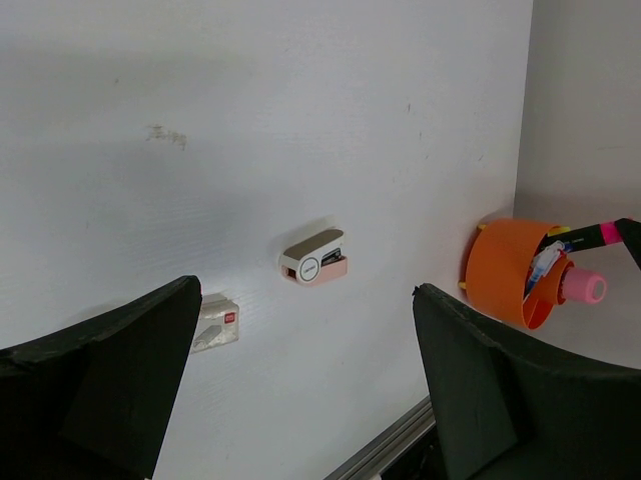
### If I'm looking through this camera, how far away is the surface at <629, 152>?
about 56.2 centimetres

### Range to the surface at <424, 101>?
about 43.4 centimetres

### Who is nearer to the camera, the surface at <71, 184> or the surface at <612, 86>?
the surface at <71, 184>

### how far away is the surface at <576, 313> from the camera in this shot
about 66.2 centimetres

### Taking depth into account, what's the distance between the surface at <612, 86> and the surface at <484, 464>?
about 67.1 centimetres

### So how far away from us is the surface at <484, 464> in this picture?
about 8.5 centimetres

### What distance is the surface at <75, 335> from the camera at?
about 8.7 centimetres

